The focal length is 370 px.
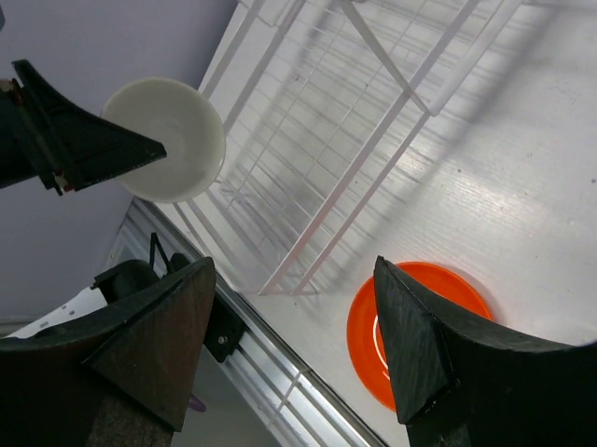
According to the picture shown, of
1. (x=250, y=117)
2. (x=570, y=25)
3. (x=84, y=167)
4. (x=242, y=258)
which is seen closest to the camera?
(x=84, y=167)

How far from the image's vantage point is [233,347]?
51.5cm

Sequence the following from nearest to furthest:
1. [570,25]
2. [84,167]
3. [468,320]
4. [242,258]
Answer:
[468,320]
[84,167]
[570,25]
[242,258]

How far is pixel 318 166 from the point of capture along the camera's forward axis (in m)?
0.488

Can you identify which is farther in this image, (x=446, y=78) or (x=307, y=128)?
(x=307, y=128)

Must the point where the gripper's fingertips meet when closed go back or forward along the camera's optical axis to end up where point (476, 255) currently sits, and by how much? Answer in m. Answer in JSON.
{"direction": "forward", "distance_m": 0.209}

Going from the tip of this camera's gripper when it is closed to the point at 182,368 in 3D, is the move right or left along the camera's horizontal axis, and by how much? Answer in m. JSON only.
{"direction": "left", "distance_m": 0.032}

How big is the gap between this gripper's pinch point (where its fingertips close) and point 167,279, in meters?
0.051

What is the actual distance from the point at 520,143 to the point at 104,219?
705 millimetres

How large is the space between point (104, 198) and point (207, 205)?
0.241 meters

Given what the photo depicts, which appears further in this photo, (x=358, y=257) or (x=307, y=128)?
(x=307, y=128)

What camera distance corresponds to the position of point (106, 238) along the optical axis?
735 mm

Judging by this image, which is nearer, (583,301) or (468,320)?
(468,320)

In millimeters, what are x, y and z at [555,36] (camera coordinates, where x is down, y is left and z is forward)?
(-178, -240, 348)

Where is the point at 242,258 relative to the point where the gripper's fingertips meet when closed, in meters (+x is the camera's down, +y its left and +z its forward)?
(0.036, 0.089, 0.392)

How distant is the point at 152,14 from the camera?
23.72 inches

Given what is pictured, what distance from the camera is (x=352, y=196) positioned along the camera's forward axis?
1.480 feet

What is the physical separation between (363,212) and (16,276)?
63.3cm

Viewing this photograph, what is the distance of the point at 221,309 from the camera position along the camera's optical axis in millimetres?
534

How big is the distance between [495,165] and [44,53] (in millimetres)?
627

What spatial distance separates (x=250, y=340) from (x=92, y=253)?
42.9 centimetres

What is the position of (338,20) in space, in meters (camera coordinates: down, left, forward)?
(-0.281, -0.045, 0.507)

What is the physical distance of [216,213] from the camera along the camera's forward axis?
0.588 metres

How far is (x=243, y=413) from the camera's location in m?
0.490

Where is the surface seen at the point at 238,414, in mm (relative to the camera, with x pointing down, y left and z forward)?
(263, 92, 495)

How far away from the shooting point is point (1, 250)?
61.2cm

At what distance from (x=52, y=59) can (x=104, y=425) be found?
2.111 ft
